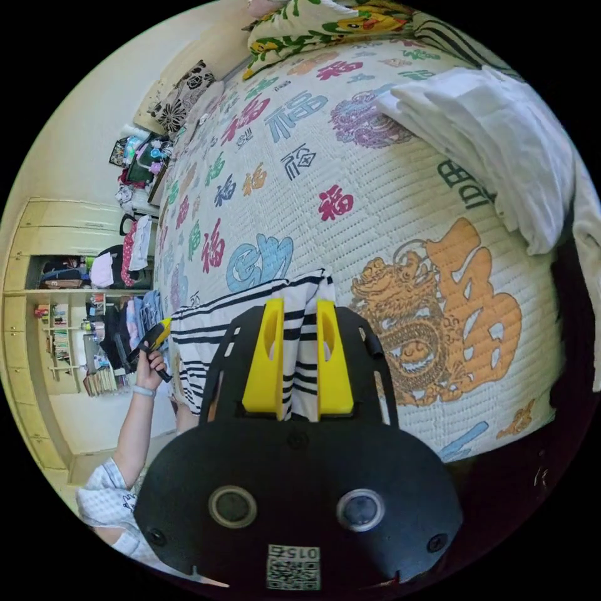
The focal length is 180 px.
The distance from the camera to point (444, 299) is 124 mm.
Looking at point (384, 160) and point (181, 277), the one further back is point (181, 277).
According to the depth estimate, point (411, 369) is 141 mm from the camera.
